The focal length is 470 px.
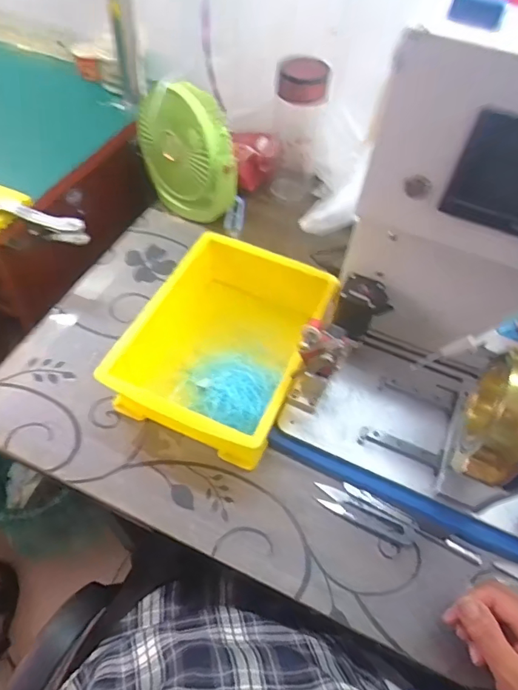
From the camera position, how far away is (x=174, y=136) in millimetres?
630

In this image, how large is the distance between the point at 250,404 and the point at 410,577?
0.730 feet

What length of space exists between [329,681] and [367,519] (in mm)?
140

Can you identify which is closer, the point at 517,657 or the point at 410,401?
the point at 517,657

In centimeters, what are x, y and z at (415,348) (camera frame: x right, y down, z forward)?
(17.3, 0.4, 51.9)

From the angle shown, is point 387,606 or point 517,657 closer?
point 517,657

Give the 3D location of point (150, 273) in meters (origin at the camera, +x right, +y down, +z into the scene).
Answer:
(-0.149, -0.099, 0.643)

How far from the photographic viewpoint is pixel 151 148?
66.6cm

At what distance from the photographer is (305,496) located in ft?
1.542

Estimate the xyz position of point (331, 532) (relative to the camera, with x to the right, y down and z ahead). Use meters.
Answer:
(0.070, 0.181, 0.453)

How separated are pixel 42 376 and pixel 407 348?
41.6 cm

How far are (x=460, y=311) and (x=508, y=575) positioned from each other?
9.75 inches

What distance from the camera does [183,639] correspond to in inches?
15.69

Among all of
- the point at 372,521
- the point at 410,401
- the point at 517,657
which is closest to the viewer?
the point at 517,657

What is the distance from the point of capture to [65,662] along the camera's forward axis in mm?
463

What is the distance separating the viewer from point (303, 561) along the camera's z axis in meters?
0.438

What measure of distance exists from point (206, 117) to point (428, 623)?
1.982ft

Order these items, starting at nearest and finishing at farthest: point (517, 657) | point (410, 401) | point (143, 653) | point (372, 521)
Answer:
point (517, 657)
point (143, 653)
point (372, 521)
point (410, 401)

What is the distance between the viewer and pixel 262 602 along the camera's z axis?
0.500m

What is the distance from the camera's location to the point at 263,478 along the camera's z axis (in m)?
0.478

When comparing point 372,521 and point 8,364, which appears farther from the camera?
point 8,364

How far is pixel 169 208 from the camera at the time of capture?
710 mm

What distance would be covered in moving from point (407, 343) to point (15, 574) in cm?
97.9
